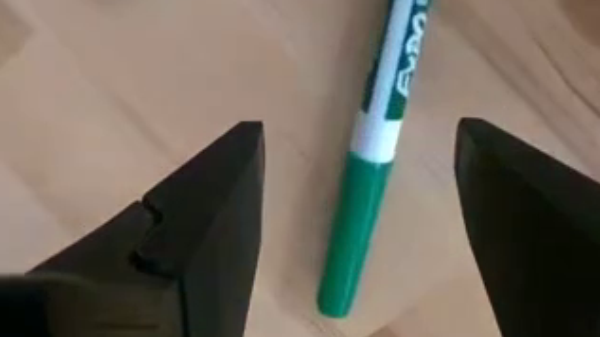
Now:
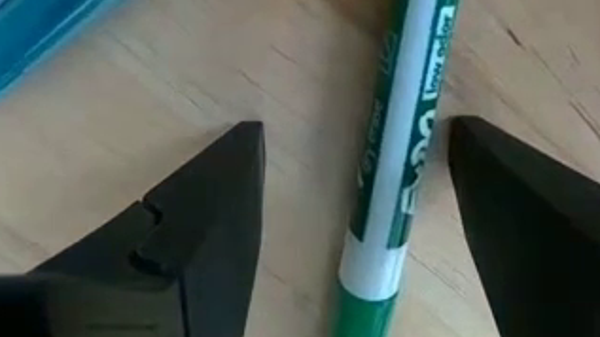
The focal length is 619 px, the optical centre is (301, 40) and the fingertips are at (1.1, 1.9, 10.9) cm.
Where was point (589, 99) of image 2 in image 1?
[541, 26]
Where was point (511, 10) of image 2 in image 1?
out of view
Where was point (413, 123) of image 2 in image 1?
[408, 21]
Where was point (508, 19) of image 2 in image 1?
out of view
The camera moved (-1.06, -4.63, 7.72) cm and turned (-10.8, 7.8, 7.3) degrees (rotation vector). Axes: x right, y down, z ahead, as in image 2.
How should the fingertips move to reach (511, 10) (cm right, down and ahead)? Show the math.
In image 1: out of view, so can't triangulate
Estimated depth ≈ 9.9 cm
Right of the camera = (x − centre x) × depth / focal length = (511 − 301) × 9.9 / 619 = 3.4 cm
Down from the camera = (y − centre y) × depth / focal length = (10 − 40) × 9.9 / 619 = -0.5 cm
Offset = (right, down, depth) − fingertips = (3.4, -0.5, 9.9) − (1.1, 1.9, 10.9) = (2.3, -2.4, -1.0) cm
Between the fingers? no
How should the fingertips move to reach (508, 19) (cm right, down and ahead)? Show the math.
In image 1: out of view, so can't triangulate
Estimated depth ≈ 9.9 cm
Right of the camera = (x − centre x) × depth / focal length = (508 − 301) × 9.9 / 619 = 3.3 cm
Down from the camera = (y − centre y) × depth / focal length = (19 − 40) × 9.9 / 619 = -0.3 cm
Offset = (right, down, depth) − fingertips = (3.3, -0.3, 9.9) − (1.1, 1.9, 10.9) = (2.2, -2.2, -1.0) cm
Between the fingers? no
